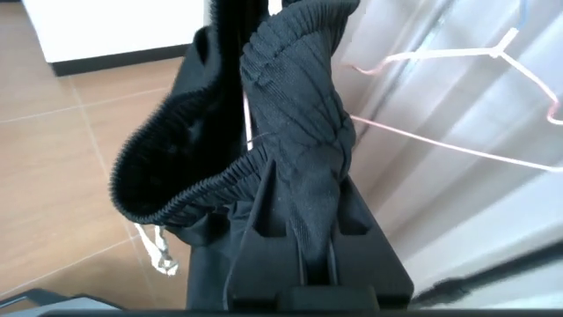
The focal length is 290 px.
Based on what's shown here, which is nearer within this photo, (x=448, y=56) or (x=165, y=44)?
(x=448, y=56)

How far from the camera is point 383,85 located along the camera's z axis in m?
0.87

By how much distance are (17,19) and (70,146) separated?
104.9 cm

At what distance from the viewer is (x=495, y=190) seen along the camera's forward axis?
75.9 centimetres

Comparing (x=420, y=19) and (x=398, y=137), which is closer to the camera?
(x=420, y=19)

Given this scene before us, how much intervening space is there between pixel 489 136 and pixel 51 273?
1443 mm

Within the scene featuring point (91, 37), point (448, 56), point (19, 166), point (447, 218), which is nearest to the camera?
point (448, 56)

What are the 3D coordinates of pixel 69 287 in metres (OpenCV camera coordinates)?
(-0.736, 0.449, 0.982)

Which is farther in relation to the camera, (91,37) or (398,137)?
(91,37)

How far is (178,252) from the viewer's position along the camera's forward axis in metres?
1.17

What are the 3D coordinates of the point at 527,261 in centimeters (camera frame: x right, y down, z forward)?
(30.8, 12.6, 34.5)

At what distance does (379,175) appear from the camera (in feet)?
3.65

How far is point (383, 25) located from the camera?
851 millimetres

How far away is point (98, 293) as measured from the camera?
100.4 centimetres

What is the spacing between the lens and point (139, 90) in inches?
63.23

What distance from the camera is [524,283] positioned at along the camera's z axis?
772 mm

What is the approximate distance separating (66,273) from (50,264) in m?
0.06

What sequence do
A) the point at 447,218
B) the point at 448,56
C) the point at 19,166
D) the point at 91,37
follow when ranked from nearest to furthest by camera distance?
the point at 448,56 < the point at 447,218 < the point at 19,166 < the point at 91,37

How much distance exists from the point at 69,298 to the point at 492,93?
1.24 metres

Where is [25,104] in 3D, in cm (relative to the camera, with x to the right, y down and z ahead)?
(-119.7, -26.1, 132.3)

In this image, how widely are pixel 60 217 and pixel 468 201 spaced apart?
1436 mm

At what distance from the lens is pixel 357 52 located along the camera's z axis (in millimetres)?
949

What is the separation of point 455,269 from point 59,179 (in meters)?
1.56
